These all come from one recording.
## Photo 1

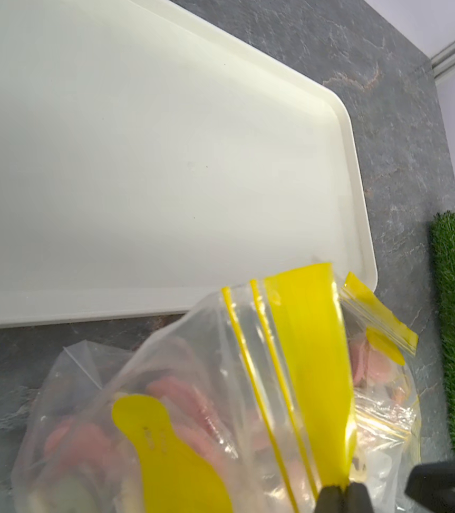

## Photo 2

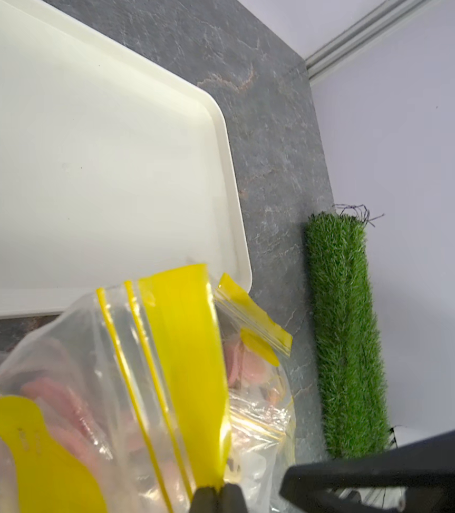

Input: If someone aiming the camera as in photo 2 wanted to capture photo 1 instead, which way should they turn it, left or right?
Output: left
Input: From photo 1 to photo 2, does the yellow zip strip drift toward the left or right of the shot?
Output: left
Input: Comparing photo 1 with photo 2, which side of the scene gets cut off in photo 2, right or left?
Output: left
